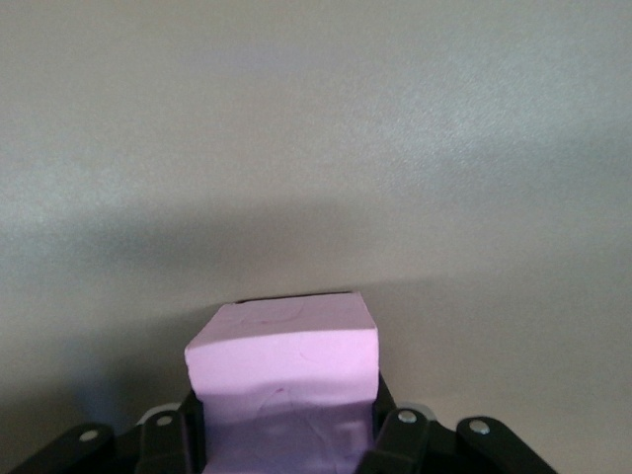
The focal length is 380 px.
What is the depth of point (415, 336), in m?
0.189
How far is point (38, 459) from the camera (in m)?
0.095
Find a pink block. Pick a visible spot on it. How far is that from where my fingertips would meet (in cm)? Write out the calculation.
Where the fingertips would meet: pixel (293, 377), depth ≈ 16.4 cm
Pink block: pixel (283, 369), depth ≈ 12.2 cm
Ahead = object depth − fingertip depth = 12.2 − 16.4 = -4.2 cm
Right of the fingertips ≈ 0.0 cm
Down from the fingertips ≈ -1.8 cm
Straight-line distance = √(ahead² + right² + down²) = √((-4.2)² + 0.0² + (-1.8)²) = 4.6 cm
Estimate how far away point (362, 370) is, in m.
0.122
